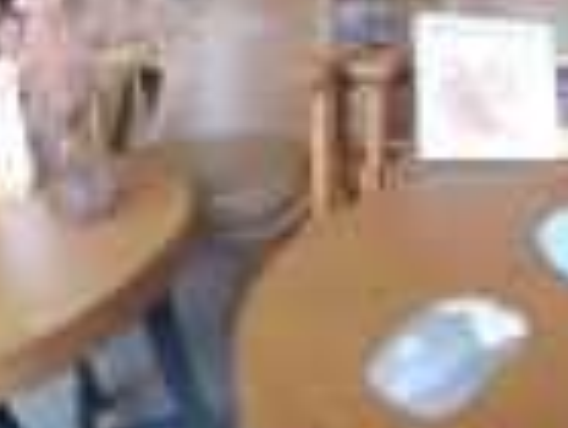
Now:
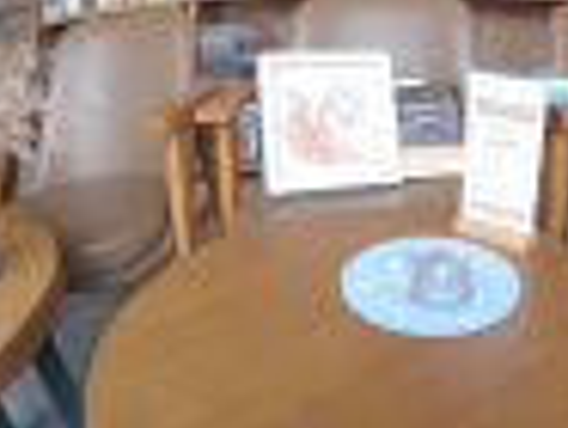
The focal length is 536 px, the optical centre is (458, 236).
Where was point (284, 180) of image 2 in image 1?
[438, 146]
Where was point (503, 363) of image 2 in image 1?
out of view
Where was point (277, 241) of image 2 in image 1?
[456, 197]
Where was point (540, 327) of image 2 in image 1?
out of view
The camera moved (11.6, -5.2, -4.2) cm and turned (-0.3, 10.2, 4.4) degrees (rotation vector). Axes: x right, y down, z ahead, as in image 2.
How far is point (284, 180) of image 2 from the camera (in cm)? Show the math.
Same point in image 1: (438, 146)
Lens distortion: too large to triangulate
Estimated depth: about 100.9 cm
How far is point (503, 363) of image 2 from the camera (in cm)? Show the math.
Same point in image 1: out of view, so can't triangulate
Estimated depth: about 48.7 cm
